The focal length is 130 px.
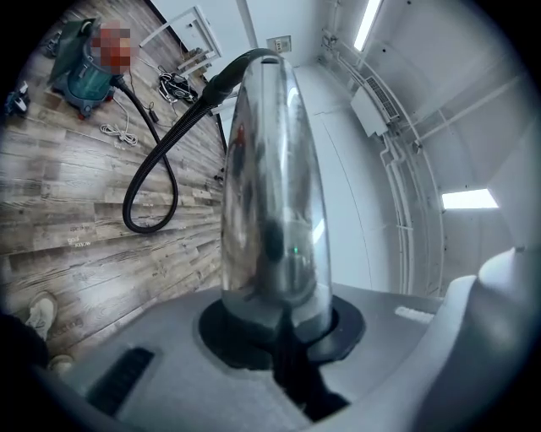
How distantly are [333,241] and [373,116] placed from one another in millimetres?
2369

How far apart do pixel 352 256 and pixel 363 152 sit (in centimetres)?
208.1

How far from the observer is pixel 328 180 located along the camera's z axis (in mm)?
2181

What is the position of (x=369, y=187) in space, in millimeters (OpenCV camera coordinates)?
(1847, -524, 2097)

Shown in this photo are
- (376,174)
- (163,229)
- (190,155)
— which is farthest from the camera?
(376,174)

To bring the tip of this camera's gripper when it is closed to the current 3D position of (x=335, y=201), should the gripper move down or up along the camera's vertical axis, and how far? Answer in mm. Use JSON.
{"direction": "up", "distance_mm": 302}

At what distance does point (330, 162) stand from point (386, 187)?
1299 millimetres

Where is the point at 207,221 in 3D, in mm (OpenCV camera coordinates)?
(-726, 73, 1308)

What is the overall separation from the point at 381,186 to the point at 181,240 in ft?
10.505

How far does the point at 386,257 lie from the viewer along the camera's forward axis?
6.880 ft

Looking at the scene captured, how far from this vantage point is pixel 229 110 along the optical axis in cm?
217.3

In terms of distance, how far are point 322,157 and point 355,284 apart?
2.651 meters

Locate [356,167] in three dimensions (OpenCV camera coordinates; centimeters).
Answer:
(157.2, -90.7, 211.1)

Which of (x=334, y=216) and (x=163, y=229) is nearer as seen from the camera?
(x=163, y=229)

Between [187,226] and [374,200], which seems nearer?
[187,226]

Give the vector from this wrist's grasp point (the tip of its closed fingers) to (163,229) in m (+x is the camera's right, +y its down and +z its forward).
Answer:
(-0.795, 0.049, 0.635)

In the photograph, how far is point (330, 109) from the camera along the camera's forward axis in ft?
6.870

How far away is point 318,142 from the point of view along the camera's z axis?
2.167 metres

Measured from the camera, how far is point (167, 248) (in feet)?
2.407

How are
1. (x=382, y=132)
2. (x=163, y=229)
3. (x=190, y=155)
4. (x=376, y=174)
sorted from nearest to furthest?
(x=163, y=229) < (x=190, y=155) < (x=382, y=132) < (x=376, y=174)

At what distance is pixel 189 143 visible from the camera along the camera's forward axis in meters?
1.282

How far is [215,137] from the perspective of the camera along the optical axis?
2.080 metres

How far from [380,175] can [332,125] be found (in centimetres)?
138.7

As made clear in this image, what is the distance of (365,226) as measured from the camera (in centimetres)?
213.7

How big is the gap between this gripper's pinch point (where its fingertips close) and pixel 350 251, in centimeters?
262.2

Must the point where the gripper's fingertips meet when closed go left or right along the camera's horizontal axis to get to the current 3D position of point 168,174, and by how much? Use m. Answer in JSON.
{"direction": "left", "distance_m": 0.916}

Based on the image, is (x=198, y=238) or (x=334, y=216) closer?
(x=198, y=238)
